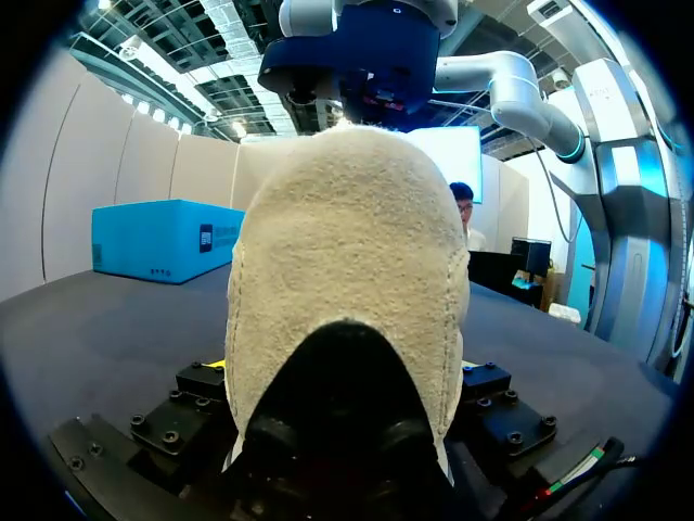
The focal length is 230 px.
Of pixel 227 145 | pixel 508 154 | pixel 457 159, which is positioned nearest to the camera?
pixel 457 159

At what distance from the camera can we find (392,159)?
67mm

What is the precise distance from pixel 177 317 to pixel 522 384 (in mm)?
339

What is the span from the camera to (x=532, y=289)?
1.669m

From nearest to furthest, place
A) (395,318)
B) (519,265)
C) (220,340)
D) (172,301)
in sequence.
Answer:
(395,318), (220,340), (172,301), (519,265)

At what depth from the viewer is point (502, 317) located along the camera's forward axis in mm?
283

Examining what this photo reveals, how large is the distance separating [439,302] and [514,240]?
2.757m

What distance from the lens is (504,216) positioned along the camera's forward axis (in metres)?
2.076

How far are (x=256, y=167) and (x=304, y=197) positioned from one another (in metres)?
2.755

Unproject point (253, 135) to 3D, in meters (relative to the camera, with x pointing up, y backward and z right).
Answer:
(3.637, -5.294, -2.570)

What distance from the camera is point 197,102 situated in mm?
3638

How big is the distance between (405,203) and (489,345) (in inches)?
8.44

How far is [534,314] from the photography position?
290 mm

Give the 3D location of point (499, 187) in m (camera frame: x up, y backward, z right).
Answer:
(0.864, -2.014, 1.704)

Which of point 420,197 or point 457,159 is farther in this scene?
point 457,159

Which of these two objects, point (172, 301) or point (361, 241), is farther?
point (172, 301)

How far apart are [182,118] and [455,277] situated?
22.607ft

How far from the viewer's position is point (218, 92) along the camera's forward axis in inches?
143.97

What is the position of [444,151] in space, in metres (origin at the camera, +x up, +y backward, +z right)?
(0.924, -1.574, 0.801)

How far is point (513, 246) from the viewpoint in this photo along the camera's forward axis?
2093mm

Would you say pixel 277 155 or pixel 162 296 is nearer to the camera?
pixel 162 296

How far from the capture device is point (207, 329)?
0.626 ft

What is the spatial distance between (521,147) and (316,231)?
17.332 ft
